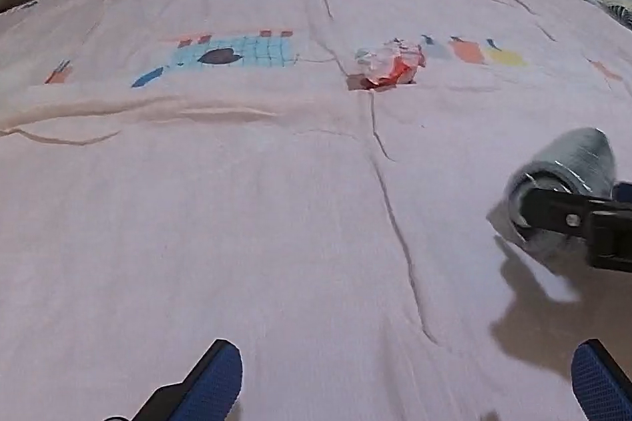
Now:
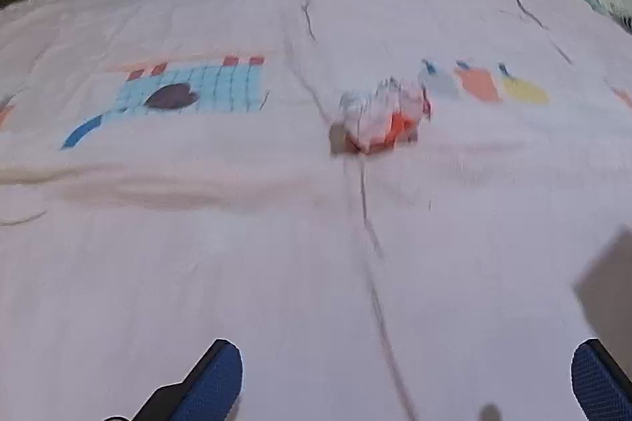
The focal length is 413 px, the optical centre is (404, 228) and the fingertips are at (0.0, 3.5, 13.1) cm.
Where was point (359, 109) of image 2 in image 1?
[370, 56]
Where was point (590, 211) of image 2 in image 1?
[554, 139]
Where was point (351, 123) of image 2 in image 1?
[363, 67]
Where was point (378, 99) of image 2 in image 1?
[384, 51]
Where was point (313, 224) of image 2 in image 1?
[333, 133]
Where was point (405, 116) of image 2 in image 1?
[405, 62]
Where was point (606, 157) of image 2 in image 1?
[572, 103]
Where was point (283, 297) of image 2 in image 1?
[310, 178]
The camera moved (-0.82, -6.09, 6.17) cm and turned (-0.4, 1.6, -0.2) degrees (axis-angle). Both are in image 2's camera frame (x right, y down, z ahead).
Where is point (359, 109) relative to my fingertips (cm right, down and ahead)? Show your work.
In image 1: (370, 56)
Lens distortion: too large to triangulate
Depth by eye ≈ 21.0 cm
Right of the camera ≈ -2.4 cm
Down from the camera ≈ -6.3 cm
From the fingertips = (right, down, depth) − fingertips = (-2.4, -6.3, 21.0) − (0.0, 3.5, 13.1) = (-2.4, -9.8, 7.9) cm
Between the fingers? no
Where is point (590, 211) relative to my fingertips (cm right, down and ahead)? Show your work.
In image 1: (554, 139)
Lens distortion: too large to triangulate
Depth by eye ≈ 24.1 cm
Right of the camera ≈ 11.7 cm
Down from the camera ≈ -1.1 cm
From the fingertips = (right, down, depth) − fingertips = (11.7, -1.1, 24.1) − (0.0, 3.5, 13.1) = (11.7, -4.6, 11.0) cm
Between the fingers? no
